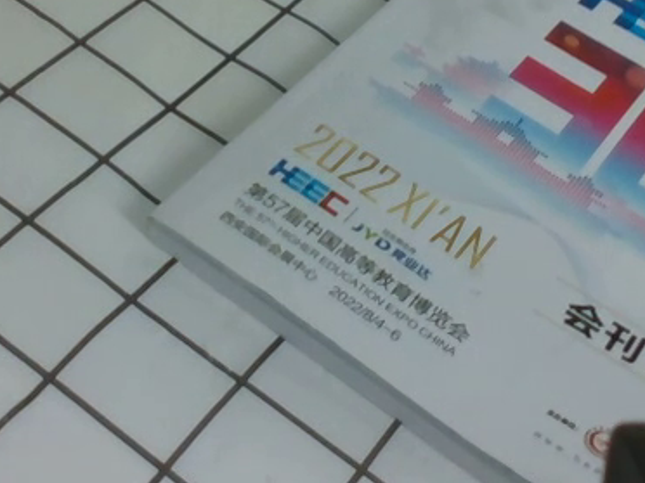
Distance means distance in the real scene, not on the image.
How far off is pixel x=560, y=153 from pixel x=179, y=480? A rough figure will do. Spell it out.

twenty centimetres

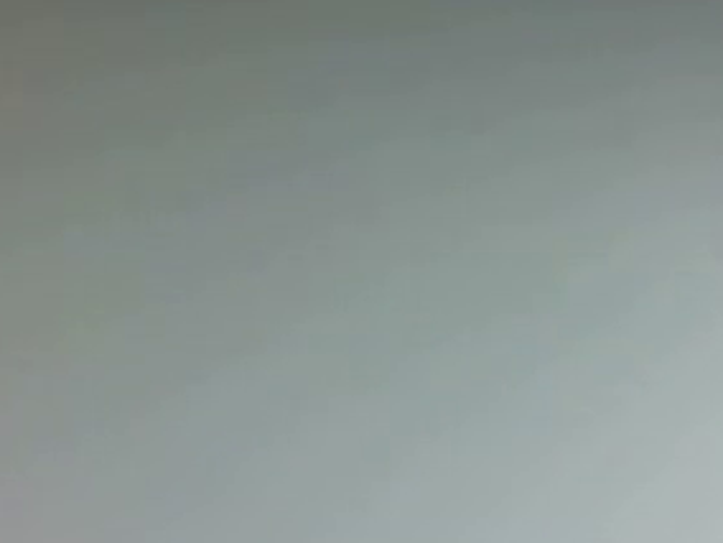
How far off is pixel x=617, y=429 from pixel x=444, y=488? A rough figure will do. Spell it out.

seven centimetres

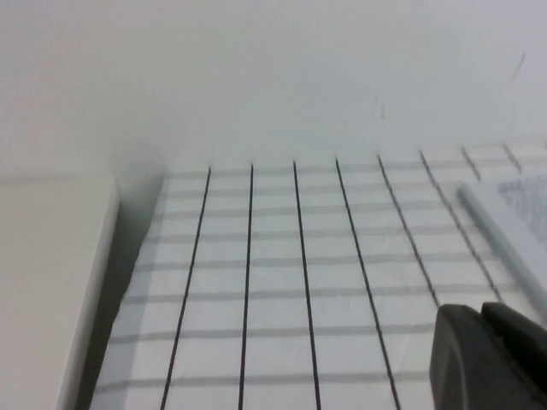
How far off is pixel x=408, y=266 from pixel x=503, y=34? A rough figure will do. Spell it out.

twenty-nine centimetres

